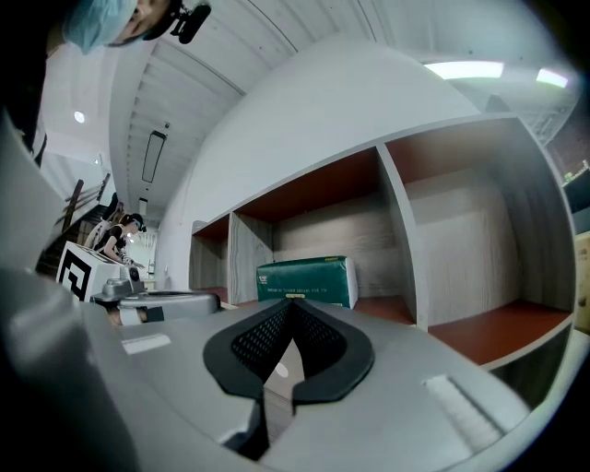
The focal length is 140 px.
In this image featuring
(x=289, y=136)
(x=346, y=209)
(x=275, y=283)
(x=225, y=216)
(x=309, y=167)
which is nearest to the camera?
(x=309, y=167)

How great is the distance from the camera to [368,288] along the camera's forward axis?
0.777 feet

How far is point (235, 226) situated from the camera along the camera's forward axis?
0.981ft

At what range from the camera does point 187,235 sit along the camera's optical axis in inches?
35.86

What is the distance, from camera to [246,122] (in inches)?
27.84

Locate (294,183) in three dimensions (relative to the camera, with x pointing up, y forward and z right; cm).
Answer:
(8.0, 22.3, -0.2)

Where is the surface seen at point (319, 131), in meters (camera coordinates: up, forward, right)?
(0.303, 0.362, 0.071)

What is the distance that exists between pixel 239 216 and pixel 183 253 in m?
0.987

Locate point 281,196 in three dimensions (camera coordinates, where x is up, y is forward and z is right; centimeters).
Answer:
(6.8, 26.2, -2.7)

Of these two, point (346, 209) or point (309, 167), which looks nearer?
point (309, 167)

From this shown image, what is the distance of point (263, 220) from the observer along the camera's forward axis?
0.376 m

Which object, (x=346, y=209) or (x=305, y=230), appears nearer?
(x=346, y=209)

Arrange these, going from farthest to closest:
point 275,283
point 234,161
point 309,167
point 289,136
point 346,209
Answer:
point 234,161
point 289,136
point 346,209
point 275,283
point 309,167

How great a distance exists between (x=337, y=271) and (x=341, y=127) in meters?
0.378

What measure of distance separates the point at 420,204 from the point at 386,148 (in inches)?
5.81

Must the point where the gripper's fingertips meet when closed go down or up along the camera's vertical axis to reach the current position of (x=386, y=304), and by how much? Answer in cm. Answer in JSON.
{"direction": "down", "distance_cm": 5.5}

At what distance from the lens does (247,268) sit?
11.87 inches

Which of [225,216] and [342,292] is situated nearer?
[342,292]

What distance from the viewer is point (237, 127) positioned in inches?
30.69

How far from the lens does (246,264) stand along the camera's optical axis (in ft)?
0.993

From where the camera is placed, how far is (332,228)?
0.986 ft

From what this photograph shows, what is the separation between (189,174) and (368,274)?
2.026 m

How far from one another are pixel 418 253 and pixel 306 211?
0.859 ft

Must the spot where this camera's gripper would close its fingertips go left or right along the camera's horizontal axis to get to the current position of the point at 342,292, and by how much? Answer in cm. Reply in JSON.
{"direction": "right", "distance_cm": 6.8}

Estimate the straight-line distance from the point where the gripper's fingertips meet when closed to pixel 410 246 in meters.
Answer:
0.123

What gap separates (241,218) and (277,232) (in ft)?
0.373

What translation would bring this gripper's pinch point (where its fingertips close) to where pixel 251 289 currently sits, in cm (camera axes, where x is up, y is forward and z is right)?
(-7.7, 18.9, -9.4)
